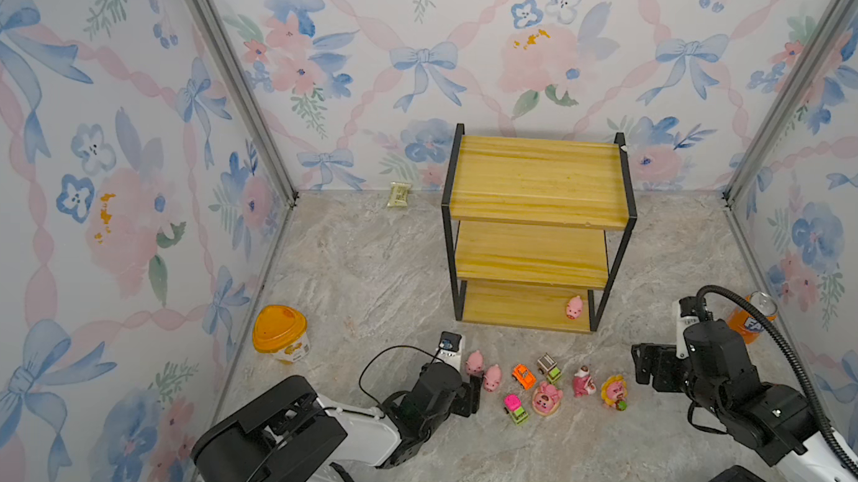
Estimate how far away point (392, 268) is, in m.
1.081
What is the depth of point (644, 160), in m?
1.188
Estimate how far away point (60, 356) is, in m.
0.581
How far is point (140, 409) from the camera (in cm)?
72.7
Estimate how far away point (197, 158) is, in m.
0.878
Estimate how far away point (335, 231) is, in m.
1.151
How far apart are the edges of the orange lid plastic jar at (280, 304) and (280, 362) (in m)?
0.110
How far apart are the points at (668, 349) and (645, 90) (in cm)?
60.8
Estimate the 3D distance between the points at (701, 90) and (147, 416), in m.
1.230
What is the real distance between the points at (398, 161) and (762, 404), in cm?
93.1
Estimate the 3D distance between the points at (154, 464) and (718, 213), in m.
1.302
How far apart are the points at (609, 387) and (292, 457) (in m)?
0.582
